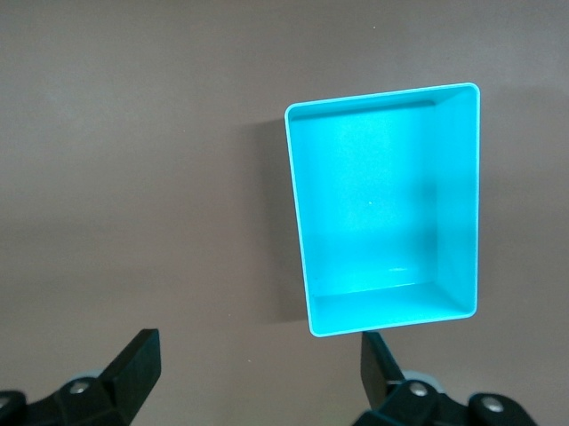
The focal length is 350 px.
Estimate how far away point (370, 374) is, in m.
0.131
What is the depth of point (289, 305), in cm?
57.9
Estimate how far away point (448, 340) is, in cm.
60.5
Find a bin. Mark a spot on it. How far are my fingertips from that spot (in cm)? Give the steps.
Where the fingertips would meet: at (264, 339), depth: about 16.4 cm
Bin: at (458, 195), depth: about 48.8 cm
Ahead = object depth - fingertip depth = 48.8 - 16.4 = 32.4 cm
Right of the fingertips: about 25.5 cm
Down from the fingertips: about -8.7 cm
Straight-line distance = sqrt(ahead^2 + right^2 + down^2) = sqrt(32.4^2 + 25.5^2 + (-8.7)^2) = 42.1 cm
